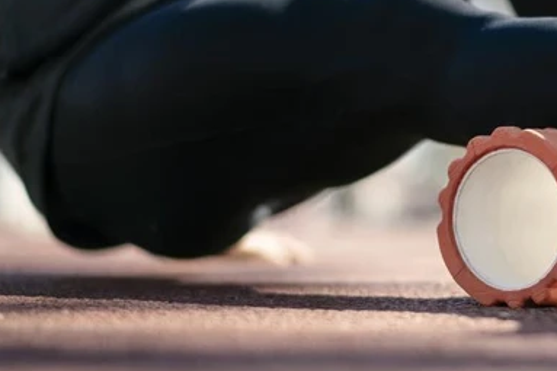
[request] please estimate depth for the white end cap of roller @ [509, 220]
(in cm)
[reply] 153.2
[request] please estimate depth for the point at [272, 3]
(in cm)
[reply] 152.6
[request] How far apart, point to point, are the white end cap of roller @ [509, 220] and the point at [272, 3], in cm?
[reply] 26.3
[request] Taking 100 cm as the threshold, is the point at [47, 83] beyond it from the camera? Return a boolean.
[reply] true
